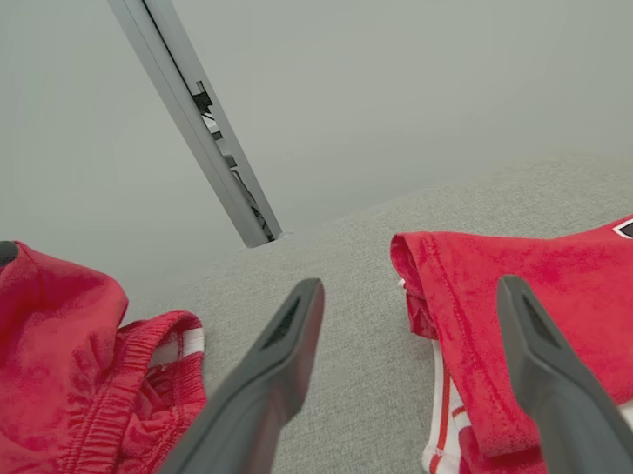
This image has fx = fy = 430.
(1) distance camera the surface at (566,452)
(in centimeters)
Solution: Roughly 5.8 cm.
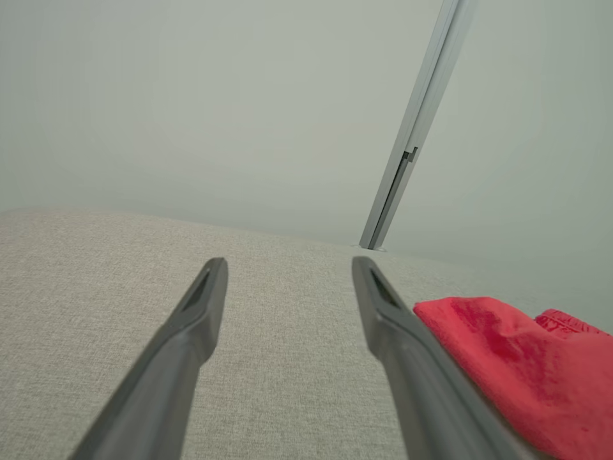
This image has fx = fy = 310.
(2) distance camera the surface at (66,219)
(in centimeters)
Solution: Roughly 39.2 cm.
